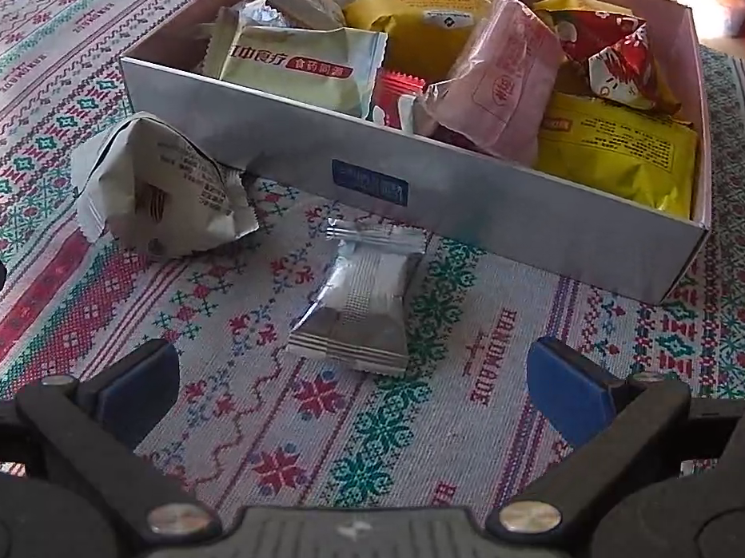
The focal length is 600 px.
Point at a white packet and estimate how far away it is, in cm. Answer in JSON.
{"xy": [141, 181], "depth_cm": 20.9}
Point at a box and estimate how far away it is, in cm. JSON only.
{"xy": [590, 235], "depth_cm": 20.1}
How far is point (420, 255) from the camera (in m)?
0.22
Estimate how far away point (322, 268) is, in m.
0.22
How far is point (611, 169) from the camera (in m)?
0.20
